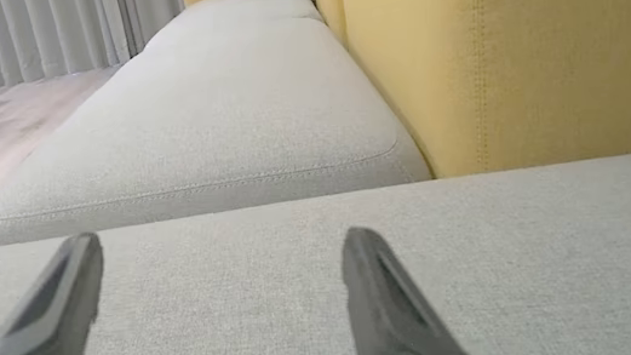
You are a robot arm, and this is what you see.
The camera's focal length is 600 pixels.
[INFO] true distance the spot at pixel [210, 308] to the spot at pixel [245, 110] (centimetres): 50
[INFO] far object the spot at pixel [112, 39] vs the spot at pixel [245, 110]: spot at pixel [112, 39]
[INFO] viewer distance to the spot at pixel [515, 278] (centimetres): 34
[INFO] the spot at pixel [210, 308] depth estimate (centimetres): 34
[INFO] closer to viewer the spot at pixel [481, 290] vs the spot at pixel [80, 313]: spot at pixel [80, 313]
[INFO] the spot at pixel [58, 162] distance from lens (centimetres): 74
